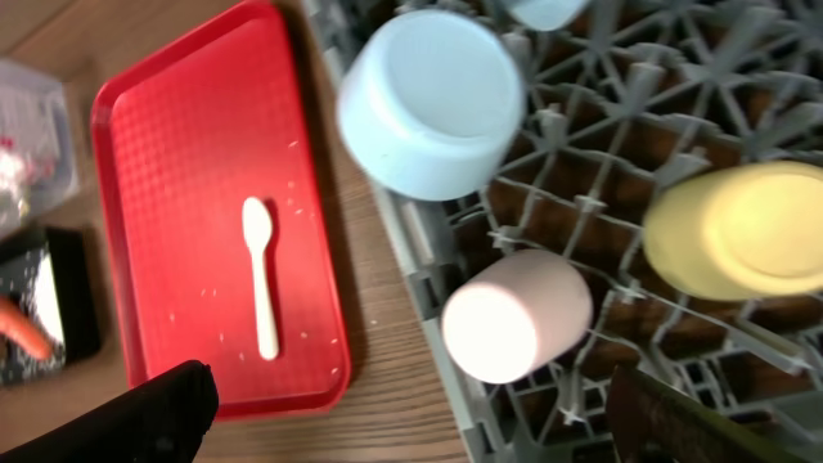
- Move the jaws to point at the grey pegged plastic rack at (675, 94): how far each way?
A. right: 17.8 centimetres; up: 3.9 centimetres B. left: 17.8 centimetres; down: 3.9 centimetres C. left: 17.8 centimetres; up: 3.9 centimetres D. right: 17.8 centimetres; down: 3.9 centimetres
- A
- Sideways, where's the pink cup at (518, 313) compared to the fingertips?
A. left: 5.7 centimetres B. right: 5.7 centimetres
- B
- The white spoon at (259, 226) closer than 14 centimetres to the fingertips?
A. Yes B. No
- B
